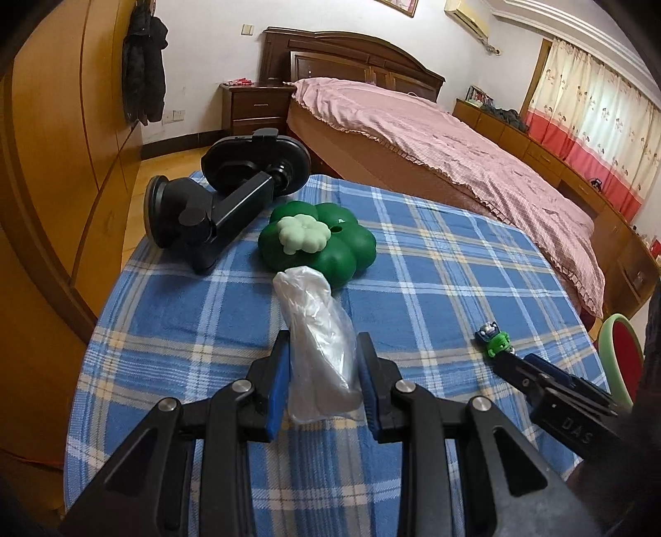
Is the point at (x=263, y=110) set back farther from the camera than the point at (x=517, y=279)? yep
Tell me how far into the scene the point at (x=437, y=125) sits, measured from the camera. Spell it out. one hundred thirty-nine centimetres
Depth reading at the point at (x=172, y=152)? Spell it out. one hundred fifty-one centimetres
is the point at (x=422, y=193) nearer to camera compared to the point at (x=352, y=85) yep
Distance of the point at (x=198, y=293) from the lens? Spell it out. seventeen centimetres
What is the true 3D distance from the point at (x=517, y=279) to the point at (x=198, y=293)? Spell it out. thirty-four centimetres
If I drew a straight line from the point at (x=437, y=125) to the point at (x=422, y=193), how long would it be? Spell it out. ninety-seven centimetres
